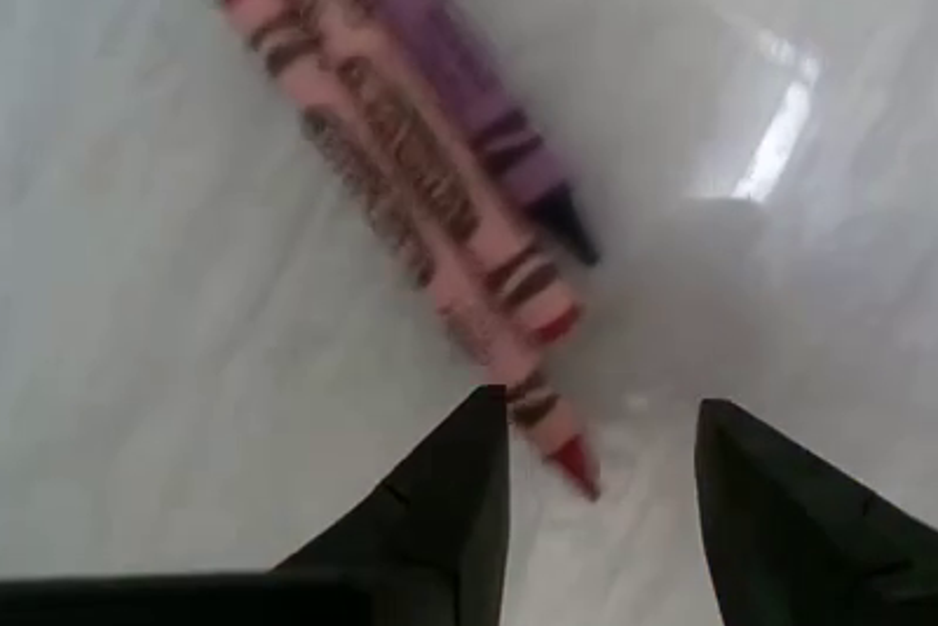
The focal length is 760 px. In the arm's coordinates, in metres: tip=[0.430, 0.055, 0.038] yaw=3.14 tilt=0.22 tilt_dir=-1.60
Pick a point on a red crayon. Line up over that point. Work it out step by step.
Red crayon: pixel (521, 359)
Spot straight below the gripper: (593, 409)
Offset right in the picture ≈ -0.011 m
Offset up in the picture ≈ 0.009 m
Picture right, in the arm's axes = (cos(yaw), sin(yaw)) = (cos(3.14), sin(3.14)) = (-1.000, 0.002)
Picture up, in the arm's axes = (-sin(yaw), cos(yaw)) = (-0.002, -1.000)
Move = offset right × picture right + offset up × picture up = -0.011 × (-1.000, 0.002) + 0.009 × (-0.002, -1.000) = (0.011, -0.009) m
Goal = tip + move = (0.430, 0.055) + (0.011, -0.009) = (0.441, 0.046) m
Length of the move = √(0.011² + (-0.009)²) = 0.014 m
Lined up before the move (within 0.02 m)? 0.014 < 0.02, so yes
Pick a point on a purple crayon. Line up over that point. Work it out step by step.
Purple crayon: pixel (432, 55)
Spot straight below the gripper: (593, 409)
Offset right in the picture ≈ -0.023 m
Offset up in the picture ≈ 0.053 m
Picture right, in the arm's axes = (cos(yaw), sin(yaw)) = (cos(3.14), sin(3.14)) = (-1.000, 0.002)
Picture up, in the arm's axes = (-sin(yaw), cos(yaw)) = (-0.002, -1.000)
Move = offset right × picture right + offset up × picture up = -0.023 × (-1.000, 0.002) + 0.053 × (-0.002, -1.000) = (0.023, -0.053) m
Goal = tip + move = (0.430, 0.055) + (0.023, -0.053) = (0.453, 0.002) m
Length of the move = √(0.023² + (-0.053)²) = 0.058 m
Lined up before the move (within 0.02 m)? 0.058 ≥ 0.02, so no
